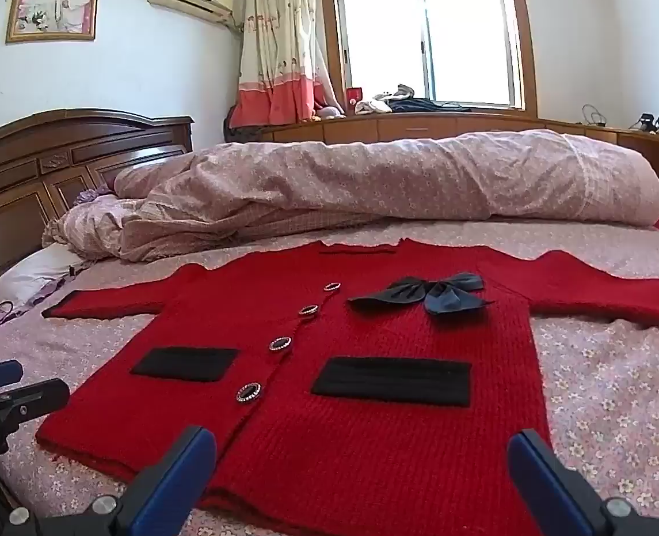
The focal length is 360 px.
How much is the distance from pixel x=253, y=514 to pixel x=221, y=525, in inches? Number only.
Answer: 0.9
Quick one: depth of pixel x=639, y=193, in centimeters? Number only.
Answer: 57.0
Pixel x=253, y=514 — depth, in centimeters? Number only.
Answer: 16.4
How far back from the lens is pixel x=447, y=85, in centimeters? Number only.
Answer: 246.5
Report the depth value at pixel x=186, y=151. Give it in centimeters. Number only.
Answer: 210.7
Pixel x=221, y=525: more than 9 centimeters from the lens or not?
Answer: yes
